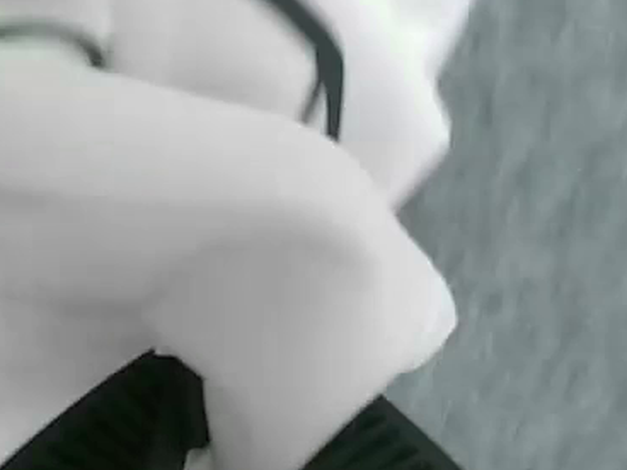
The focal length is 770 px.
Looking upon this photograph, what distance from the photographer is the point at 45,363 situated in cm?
13.7

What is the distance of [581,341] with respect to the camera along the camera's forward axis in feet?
0.721

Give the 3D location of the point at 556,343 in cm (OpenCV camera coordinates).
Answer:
(6.7, 3.0, 21.5)

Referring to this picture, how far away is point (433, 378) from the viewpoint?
0.196 meters

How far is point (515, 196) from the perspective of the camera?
19.9 cm

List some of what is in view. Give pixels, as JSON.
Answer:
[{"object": "white shirt", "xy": [75, 157]}]

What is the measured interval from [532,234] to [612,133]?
38 mm

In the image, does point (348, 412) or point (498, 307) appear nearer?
point (348, 412)

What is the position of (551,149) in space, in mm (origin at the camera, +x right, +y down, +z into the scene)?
(62, -23, 203)

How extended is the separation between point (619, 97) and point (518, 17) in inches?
1.65

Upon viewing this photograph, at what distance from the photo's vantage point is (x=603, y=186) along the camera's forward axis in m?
0.215

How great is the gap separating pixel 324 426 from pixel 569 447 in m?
0.133

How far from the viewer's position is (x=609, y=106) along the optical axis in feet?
0.693

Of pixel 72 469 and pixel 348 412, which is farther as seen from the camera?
pixel 348 412

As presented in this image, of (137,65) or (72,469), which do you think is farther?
(137,65)

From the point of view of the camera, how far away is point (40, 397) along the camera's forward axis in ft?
0.454

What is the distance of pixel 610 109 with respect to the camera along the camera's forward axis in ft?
0.695

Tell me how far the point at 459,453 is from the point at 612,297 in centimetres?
6.5
